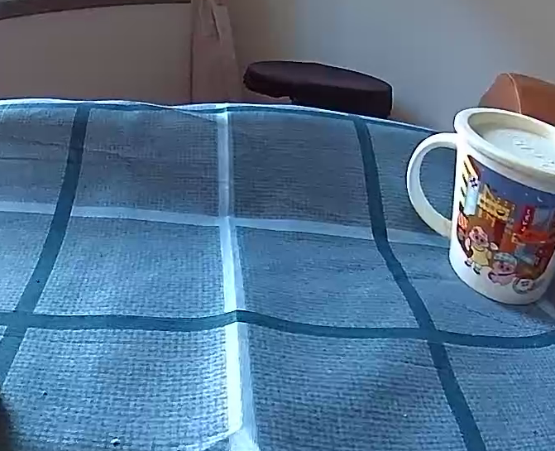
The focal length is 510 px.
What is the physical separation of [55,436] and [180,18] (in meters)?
2.268

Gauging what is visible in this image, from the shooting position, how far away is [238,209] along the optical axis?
13.01 inches

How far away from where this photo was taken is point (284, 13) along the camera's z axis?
235.1 centimetres

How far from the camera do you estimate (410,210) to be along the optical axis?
352 millimetres

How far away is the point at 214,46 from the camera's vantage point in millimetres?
2254

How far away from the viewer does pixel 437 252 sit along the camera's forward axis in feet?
1.107

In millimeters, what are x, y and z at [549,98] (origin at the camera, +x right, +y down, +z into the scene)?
(729, -364, 1177)

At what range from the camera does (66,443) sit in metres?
0.157

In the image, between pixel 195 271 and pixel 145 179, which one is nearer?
pixel 195 271

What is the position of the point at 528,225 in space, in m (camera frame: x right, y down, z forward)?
(0.143, -0.007, 0.264)

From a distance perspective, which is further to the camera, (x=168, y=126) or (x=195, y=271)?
(x=168, y=126)

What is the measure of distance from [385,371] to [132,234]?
0.166 metres

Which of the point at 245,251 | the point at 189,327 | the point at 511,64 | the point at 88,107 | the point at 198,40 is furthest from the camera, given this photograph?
the point at 198,40

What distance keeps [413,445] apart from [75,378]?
14.1 cm

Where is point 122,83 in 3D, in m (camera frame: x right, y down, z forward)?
(-0.581, -0.582, 1.911)

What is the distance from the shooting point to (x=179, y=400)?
0.184m

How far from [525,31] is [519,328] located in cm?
214.6

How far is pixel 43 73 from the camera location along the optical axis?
1.517m

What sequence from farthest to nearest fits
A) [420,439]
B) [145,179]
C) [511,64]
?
[511,64], [145,179], [420,439]

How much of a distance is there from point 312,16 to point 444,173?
7.200 feet

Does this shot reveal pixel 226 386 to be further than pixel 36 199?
No

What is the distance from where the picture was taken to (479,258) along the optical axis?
29.5 cm

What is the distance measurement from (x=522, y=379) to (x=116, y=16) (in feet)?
6.285
